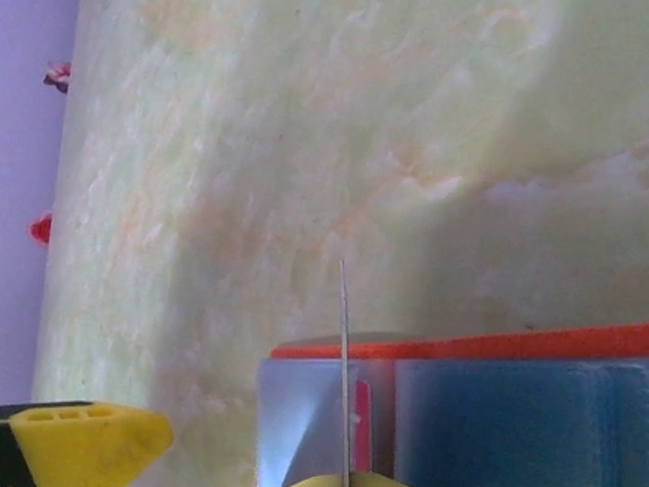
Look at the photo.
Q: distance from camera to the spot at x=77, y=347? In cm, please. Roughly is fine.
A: 42cm
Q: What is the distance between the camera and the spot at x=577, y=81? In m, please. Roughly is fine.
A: 0.12m
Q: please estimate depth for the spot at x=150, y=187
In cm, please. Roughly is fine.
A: 33cm
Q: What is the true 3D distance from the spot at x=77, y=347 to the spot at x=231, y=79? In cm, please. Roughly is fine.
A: 26cm
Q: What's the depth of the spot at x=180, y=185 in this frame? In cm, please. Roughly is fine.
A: 30cm
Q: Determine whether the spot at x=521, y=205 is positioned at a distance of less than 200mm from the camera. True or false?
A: true
